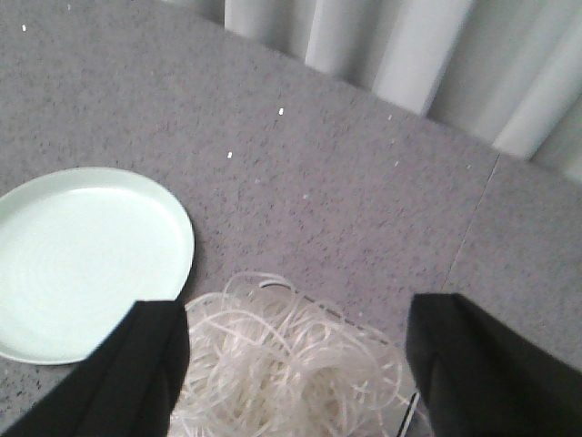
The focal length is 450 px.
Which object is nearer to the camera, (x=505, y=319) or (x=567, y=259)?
(x=505, y=319)

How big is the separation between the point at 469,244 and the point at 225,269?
0.241 metres

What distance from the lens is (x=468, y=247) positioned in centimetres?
44.3

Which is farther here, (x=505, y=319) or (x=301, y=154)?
(x=301, y=154)

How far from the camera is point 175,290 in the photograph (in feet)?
1.199

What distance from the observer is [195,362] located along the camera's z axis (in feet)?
0.848

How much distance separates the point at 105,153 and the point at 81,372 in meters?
0.418

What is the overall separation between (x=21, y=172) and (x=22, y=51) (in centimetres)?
19.3

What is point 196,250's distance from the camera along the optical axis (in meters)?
0.404

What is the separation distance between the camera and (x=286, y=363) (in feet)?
0.864

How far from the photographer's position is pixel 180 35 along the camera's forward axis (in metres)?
0.592

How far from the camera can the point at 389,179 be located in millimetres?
485

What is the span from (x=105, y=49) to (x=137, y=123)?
0.138 m

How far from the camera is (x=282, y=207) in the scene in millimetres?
445

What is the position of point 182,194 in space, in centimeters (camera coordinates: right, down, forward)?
(-10.4, -1.3, 43.9)

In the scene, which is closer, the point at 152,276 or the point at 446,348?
the point at 446,348

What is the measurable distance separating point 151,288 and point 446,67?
392 millimetres

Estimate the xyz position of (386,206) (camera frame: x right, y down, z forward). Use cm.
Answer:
(10.1, -0.2, 46.2)

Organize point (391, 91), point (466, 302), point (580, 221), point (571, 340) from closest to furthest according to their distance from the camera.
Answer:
point (466, 302)
point (571, 340)
point (580, 221)
point (391, 91)

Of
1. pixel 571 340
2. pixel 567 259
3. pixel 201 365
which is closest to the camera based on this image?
pixel 201 365

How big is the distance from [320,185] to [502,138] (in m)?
0.232

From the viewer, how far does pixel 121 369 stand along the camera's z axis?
3.12 inches

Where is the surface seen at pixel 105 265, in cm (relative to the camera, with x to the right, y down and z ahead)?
(-15.6, 4.9, 38.3)
